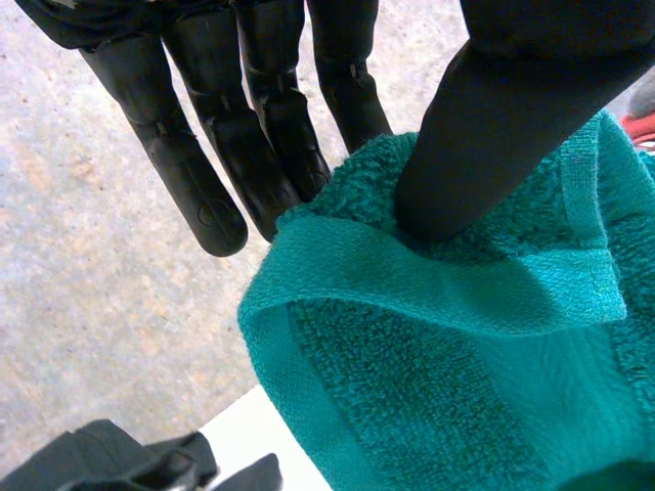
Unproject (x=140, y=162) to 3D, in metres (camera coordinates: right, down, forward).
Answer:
(-0.276, -0.128, 0.587)

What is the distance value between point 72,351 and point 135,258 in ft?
0.497

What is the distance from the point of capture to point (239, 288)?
63.0cm

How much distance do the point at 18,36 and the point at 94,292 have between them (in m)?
0.361

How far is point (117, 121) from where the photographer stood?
22.73 inches

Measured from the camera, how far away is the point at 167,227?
596 mm

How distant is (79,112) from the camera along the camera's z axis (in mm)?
562

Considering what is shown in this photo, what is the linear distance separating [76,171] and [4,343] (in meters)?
0.247

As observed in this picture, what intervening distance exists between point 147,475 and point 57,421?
0.303 meters

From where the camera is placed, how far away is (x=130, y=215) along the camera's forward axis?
0.580 meters

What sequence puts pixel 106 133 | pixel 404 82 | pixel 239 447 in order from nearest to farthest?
pixel 239 447, pixel 106 133, pixel 404 82

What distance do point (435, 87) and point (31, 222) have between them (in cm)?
70.0

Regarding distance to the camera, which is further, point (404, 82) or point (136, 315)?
point (404, 82)

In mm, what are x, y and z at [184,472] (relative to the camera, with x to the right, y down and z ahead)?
(-125, 194, 347)

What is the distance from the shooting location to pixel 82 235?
0.559m

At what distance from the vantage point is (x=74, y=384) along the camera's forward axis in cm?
55.1

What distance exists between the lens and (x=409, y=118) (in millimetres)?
740

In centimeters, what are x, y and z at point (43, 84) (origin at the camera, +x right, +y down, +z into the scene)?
(-39.2, -22.7, 54.8)

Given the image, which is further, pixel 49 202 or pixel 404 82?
pixel 404 82

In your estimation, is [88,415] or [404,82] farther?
[404,82]

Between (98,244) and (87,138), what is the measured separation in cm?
15.2

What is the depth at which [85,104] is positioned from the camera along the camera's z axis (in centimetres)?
56.4

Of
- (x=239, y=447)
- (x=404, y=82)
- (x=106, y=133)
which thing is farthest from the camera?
(x=404, y=82)
